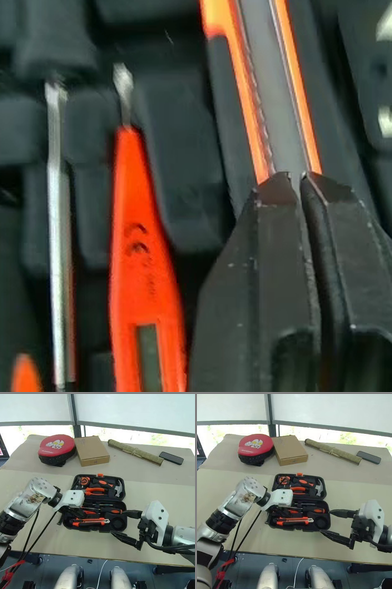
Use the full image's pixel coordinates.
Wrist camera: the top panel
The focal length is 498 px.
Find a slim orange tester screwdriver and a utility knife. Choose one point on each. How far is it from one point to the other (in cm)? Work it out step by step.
Slim orange tester screwdriver: pixel (141, 301), depth ~ 12.5 cm
Utility knife: pixel (253, 50), depth ~ 13.5 cm
Offset in the image plane ~ 7.2 cm
Depth offset = 13.5 - 12.5 = 1.0 cm
Total distance = sqrt(offset in the image plane**2 + depth offset**2) = sqrt(7.2**2 + 1.0**2) = 7.3 cm
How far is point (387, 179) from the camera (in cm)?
12.7
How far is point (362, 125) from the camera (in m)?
0.13
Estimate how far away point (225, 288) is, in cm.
6.6
